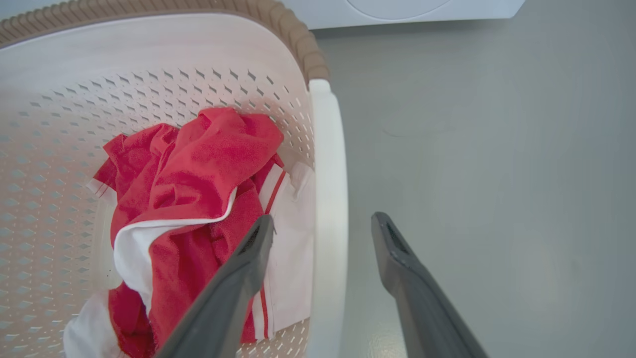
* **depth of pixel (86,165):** 9.0 in
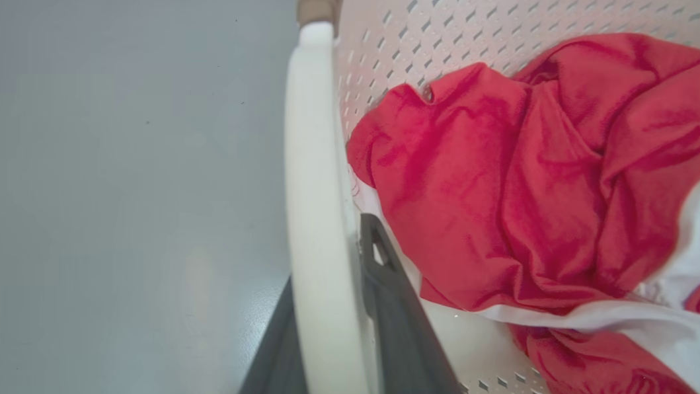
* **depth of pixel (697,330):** 4.9 in
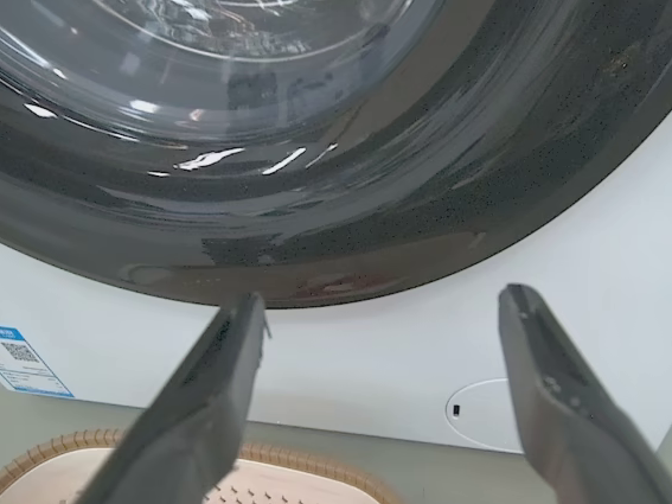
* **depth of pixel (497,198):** 11.2 in
